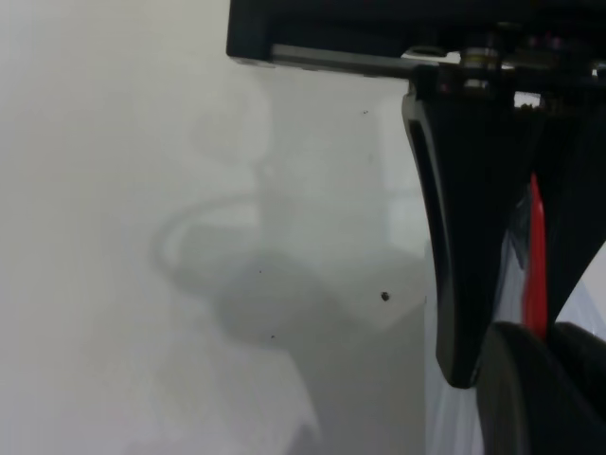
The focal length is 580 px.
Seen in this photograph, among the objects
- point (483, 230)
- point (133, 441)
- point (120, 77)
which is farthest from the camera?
point (120, 77)

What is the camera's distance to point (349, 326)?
0.26 meters

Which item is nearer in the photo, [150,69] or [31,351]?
[31,351]

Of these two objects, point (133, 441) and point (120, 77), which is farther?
point (120, 77)

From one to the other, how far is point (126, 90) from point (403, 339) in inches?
6.95

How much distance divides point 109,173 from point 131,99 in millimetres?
43

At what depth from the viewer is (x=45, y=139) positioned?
0.865 ft

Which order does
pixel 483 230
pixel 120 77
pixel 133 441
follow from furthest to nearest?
pixel 120 77, pixel 133 441, pixel 483 230

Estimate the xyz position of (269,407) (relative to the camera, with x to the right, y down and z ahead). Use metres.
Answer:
(-0.016, 0.070, 0.234)

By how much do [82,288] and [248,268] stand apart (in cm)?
6.8

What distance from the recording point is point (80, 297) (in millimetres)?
237

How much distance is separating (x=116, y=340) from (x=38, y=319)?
3.1 centimetres

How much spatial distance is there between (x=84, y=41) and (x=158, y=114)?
0.05m

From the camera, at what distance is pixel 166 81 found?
0.29m

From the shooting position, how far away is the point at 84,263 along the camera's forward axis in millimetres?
243

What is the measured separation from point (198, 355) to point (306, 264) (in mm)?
62

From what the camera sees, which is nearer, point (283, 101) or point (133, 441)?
point (133, 441)

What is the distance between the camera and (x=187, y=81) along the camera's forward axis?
292 mm

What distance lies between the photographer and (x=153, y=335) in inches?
9.33

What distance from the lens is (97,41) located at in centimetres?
29.1

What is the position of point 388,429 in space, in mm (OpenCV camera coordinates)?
(32, 80, 239)

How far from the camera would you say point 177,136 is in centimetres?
27.8

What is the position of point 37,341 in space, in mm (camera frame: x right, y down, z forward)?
(-105, 42, 227)
